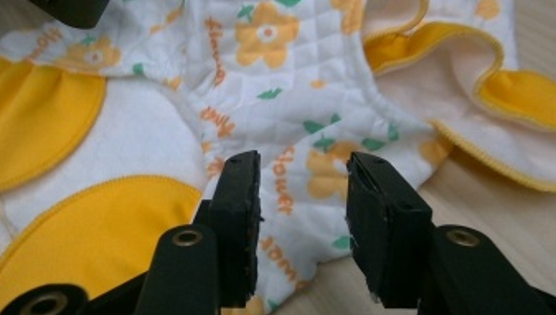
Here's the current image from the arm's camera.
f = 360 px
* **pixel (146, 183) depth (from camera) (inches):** 5.7
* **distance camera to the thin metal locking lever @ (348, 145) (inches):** not in the image
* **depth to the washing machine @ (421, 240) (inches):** no washing machine in this image
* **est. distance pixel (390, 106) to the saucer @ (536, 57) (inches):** not in this picture
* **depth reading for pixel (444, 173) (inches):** 5.8
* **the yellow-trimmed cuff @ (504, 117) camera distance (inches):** 5.7
